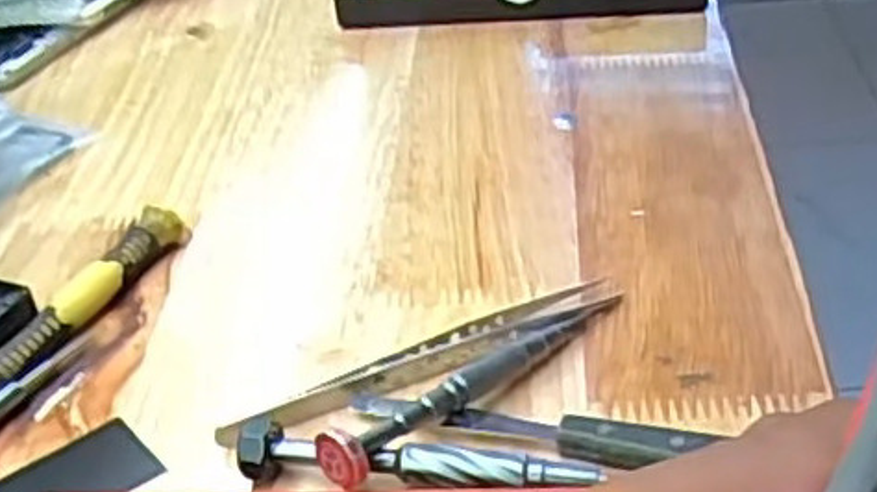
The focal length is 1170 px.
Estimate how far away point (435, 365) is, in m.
0.351
